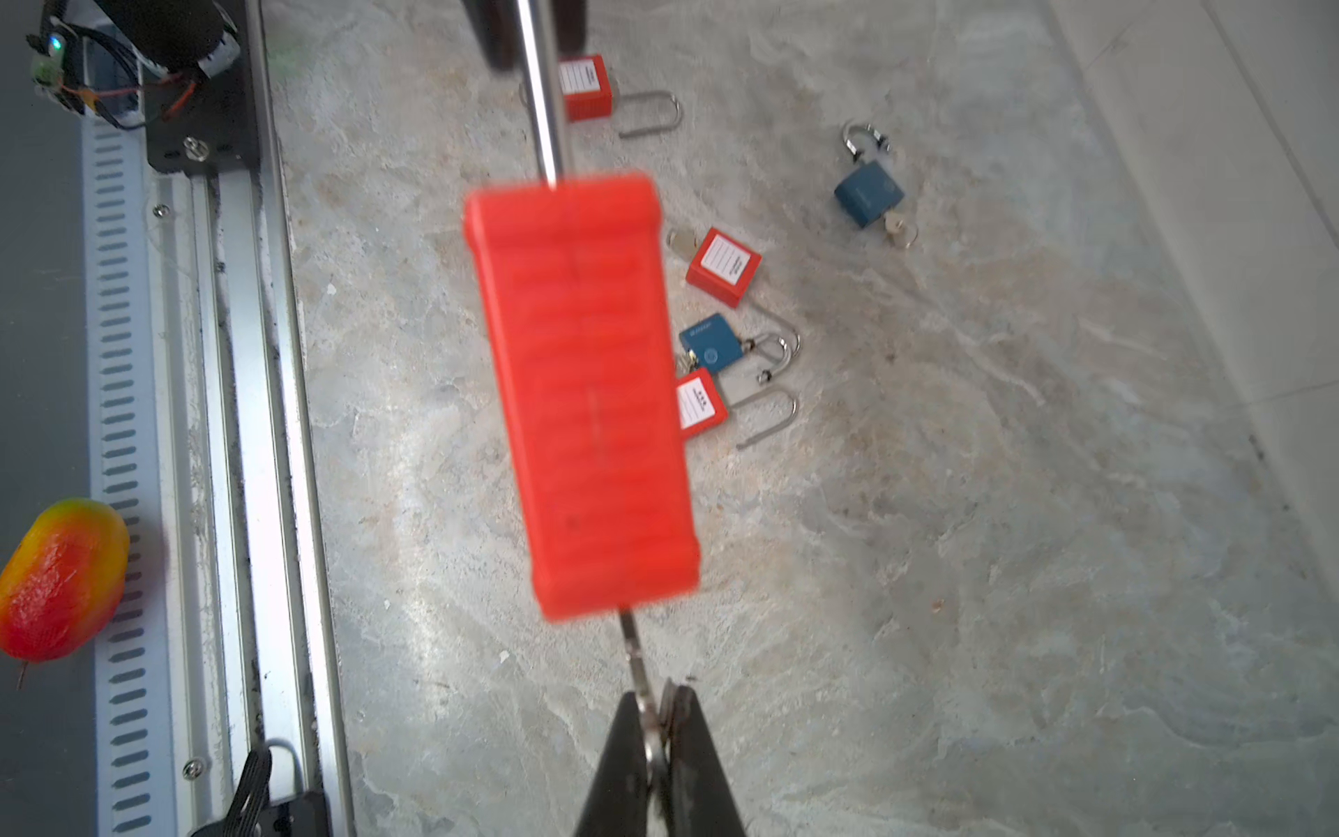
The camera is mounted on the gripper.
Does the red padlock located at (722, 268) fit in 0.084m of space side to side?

Yes.

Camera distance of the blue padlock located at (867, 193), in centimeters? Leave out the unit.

38.5

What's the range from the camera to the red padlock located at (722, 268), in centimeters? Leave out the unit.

35.6

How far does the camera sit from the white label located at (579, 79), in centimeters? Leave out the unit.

37.8

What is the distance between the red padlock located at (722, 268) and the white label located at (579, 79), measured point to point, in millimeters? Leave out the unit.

189

